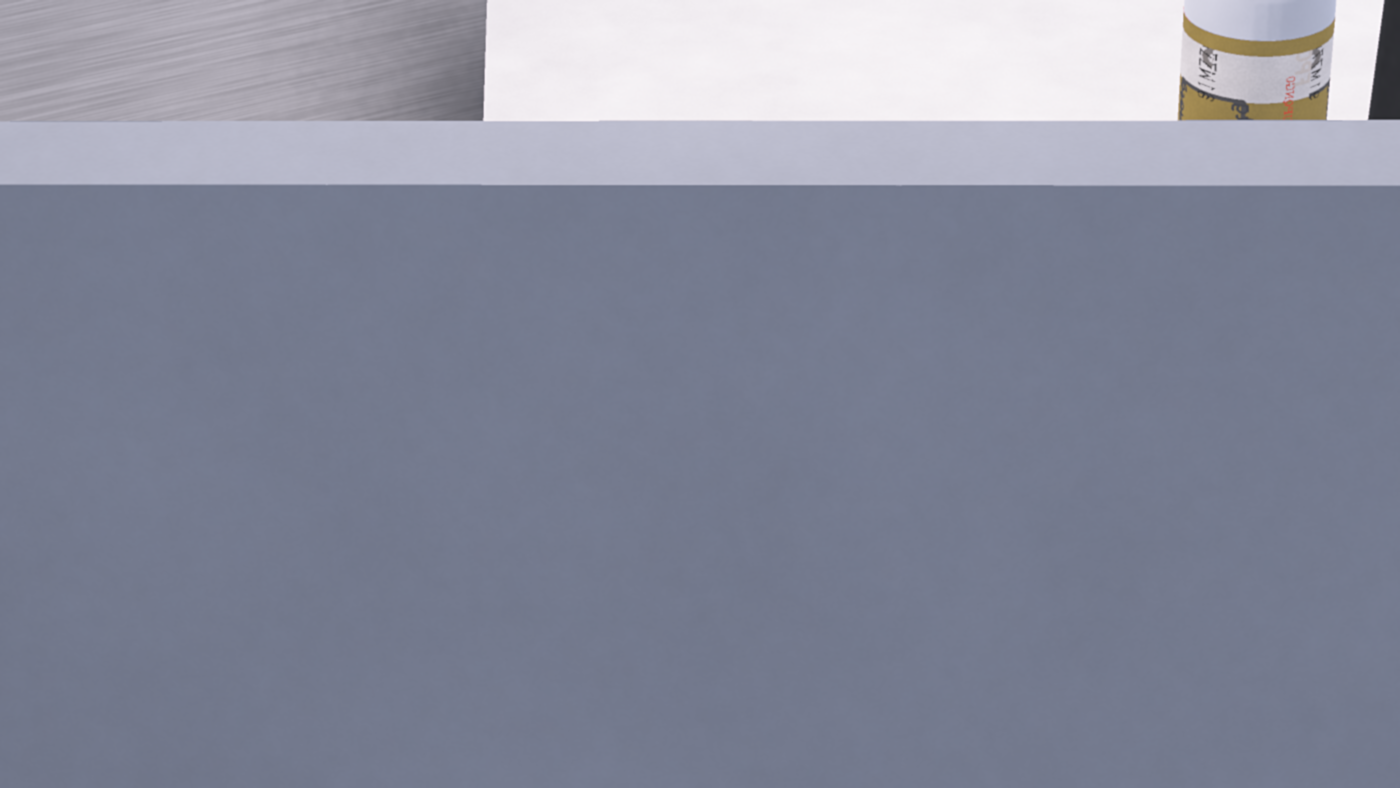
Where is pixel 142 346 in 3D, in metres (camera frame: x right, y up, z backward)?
(-0.078, 0.007, -0.402)

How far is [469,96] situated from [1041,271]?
1.577 feet

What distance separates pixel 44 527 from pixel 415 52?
1.395ft

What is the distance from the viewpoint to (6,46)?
2.503ft

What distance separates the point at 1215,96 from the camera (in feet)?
3.12

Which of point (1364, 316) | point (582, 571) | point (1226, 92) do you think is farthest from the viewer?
point (1226, 92)

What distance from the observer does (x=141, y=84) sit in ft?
2.60

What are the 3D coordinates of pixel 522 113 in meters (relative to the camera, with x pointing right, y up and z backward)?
(-0.068, 0.107, -1.096)

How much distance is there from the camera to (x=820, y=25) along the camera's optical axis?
1.16m

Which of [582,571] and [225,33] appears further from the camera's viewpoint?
[225,33]

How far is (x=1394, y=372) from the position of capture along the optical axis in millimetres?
390

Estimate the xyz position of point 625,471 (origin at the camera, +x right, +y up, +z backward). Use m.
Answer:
(-0.011, -0.011, -0.407)

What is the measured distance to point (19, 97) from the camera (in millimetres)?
776

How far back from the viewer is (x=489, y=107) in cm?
110.2

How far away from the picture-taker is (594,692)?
1.401 feet

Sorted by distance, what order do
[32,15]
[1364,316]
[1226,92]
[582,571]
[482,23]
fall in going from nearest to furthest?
[1364,316] → [582,571] → [32,15] → [482,23] → [1226,92]

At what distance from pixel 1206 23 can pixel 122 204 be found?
609 mm

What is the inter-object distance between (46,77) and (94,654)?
0.38m

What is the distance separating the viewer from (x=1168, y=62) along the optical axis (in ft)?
3.66

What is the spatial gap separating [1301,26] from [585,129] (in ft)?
1.90

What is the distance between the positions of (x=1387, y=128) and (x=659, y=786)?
14.5 cm

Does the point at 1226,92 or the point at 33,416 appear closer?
the point at 33,416
